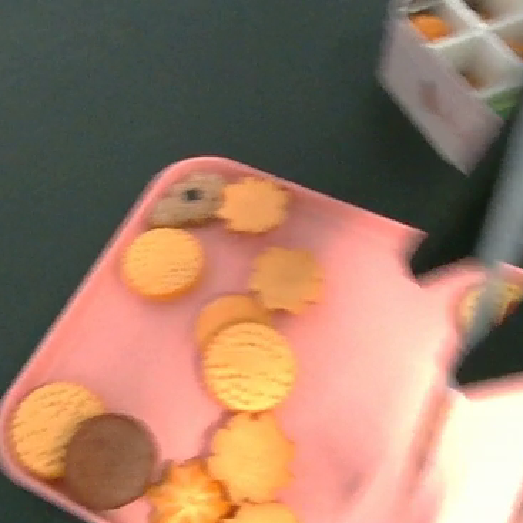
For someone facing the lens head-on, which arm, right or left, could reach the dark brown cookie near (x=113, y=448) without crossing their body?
Right.
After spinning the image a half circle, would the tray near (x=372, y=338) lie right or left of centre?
Left.
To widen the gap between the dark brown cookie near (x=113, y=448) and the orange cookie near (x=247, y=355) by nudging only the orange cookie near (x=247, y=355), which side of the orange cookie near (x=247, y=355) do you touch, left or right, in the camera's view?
Left.
